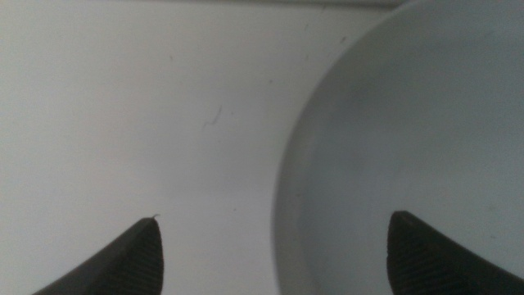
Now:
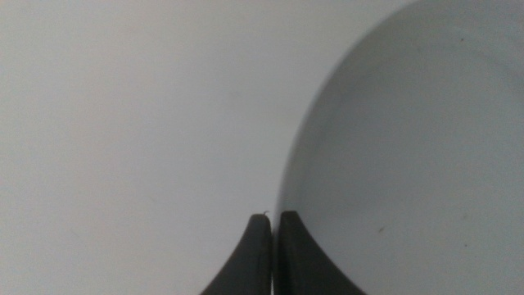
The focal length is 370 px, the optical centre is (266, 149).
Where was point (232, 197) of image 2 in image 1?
out of view
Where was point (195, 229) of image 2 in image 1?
out of view
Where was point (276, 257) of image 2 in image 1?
on the gripper
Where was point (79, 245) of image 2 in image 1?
out of view
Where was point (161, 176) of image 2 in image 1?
out of view
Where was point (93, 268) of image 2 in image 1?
out of view
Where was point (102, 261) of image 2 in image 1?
out of view
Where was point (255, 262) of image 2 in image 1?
on the gripper
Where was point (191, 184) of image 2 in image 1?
out of view
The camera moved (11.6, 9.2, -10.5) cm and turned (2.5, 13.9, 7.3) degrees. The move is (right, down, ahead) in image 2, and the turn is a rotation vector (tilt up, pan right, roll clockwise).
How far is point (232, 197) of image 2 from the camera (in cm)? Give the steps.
Same point in image 1: out of view, so can't triangulate
Depth by eye ≈ 28.2 cm
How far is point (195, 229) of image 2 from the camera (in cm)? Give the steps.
Same point in image 1: out of view, so can't triangulate
Depth by eye ≈ 27.1 cm
